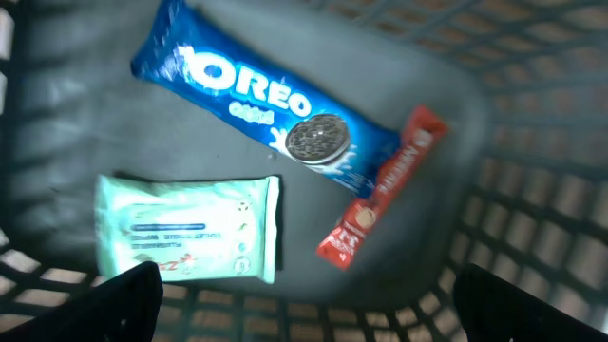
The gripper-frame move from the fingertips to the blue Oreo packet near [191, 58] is 7.5 centimeters to the left, 5.0 centimeters up and 14.3 centimeters forward.
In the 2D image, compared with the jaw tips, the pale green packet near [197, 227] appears higher.
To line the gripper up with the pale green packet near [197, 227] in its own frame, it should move 7.9 centimeters to the left and 6.4 centimeters down.
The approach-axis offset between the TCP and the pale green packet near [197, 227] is 11.4 centimeters.
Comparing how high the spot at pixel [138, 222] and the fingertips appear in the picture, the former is higher.
